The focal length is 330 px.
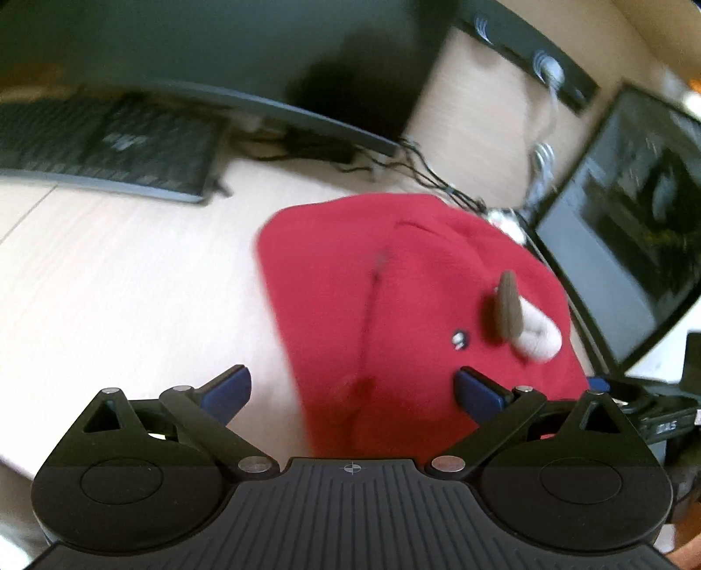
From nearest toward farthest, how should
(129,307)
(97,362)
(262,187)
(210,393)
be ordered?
(210,393), (97,362), (129,307), (262,187)

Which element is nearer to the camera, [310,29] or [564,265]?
[310,29]

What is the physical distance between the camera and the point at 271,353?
0.715 ft

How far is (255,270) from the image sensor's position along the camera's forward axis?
268mm

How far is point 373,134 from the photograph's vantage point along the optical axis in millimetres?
313

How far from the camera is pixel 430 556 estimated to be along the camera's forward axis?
35 millimetres

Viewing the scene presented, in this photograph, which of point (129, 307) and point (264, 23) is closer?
point (129, 307)

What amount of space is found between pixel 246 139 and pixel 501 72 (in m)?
0.431

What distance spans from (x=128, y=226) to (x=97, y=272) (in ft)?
0.198

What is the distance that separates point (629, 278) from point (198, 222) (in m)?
0.550

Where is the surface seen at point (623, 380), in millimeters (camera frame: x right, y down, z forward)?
(260, 93, 219)

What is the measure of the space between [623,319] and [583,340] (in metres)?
0.082

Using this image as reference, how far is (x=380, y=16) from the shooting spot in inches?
9.40

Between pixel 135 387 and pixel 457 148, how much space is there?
571 mm

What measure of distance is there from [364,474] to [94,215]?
0.311m

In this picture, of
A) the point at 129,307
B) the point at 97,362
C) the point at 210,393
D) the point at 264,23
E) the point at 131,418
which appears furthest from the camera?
the point at 264,23

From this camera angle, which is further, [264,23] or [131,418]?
[264,23]

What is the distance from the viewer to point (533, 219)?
56.2 centimetres

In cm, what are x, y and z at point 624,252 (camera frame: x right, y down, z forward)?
(41.0, -4.6, 36.0)

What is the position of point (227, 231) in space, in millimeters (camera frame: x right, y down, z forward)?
(-115, -47, 287)

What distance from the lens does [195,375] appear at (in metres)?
0.183

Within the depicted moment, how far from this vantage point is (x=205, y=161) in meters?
0.292

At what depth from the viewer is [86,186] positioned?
22.8 centimetres
